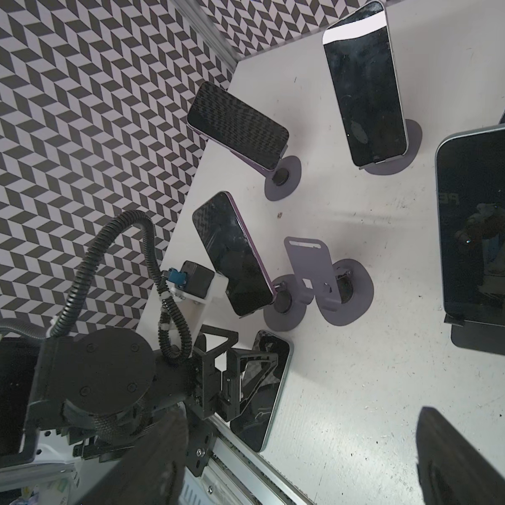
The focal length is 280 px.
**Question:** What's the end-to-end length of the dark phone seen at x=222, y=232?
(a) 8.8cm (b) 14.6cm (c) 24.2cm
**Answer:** (b) 14.6cm

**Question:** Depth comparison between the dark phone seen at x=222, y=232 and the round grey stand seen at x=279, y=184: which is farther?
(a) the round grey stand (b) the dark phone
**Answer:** (a) the round grey stand

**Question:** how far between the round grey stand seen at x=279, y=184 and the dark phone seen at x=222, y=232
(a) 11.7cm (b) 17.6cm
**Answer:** (b) 17.6cm

